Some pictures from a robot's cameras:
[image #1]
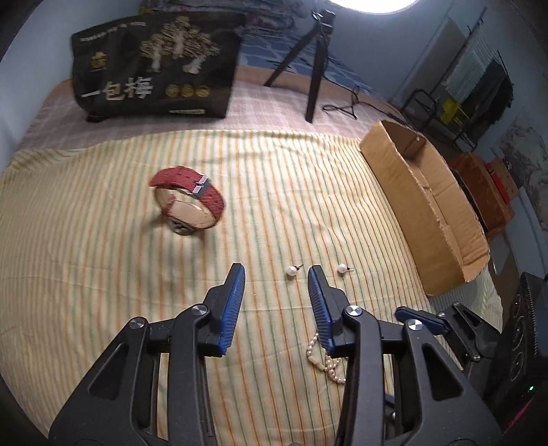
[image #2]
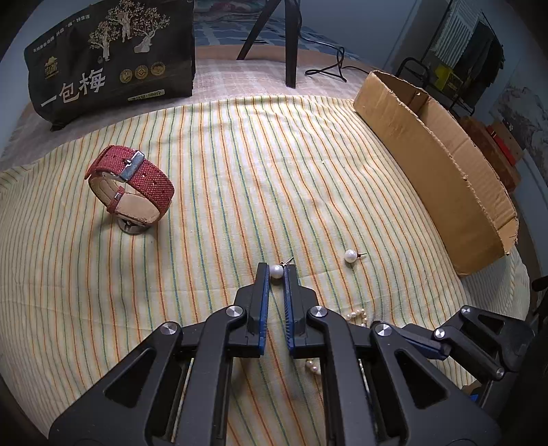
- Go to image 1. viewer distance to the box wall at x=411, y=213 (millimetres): 227
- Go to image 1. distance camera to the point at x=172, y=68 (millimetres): 187
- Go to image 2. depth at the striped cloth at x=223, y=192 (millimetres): 147
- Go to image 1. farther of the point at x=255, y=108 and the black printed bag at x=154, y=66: point at x=255, y=108
